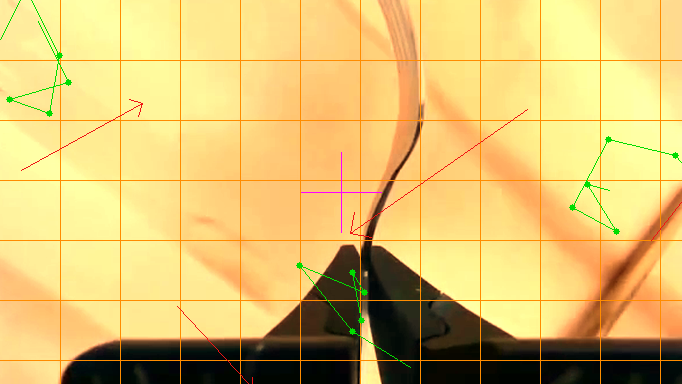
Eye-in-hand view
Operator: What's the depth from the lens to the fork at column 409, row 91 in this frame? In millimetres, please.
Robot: 112 mm
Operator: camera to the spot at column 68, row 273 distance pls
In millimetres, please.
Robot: 119 mm
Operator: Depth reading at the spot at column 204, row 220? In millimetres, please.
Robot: 117 mm
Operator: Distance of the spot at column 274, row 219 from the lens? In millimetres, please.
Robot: 119 mm
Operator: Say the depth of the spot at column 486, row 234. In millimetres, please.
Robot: 123 mm
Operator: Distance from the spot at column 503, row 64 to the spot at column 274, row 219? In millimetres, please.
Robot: 84 mm
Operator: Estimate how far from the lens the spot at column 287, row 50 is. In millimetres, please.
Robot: 108 mm
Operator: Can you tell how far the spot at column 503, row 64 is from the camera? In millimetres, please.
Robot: 112 mm
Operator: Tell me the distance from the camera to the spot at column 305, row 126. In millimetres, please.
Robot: 113 mm
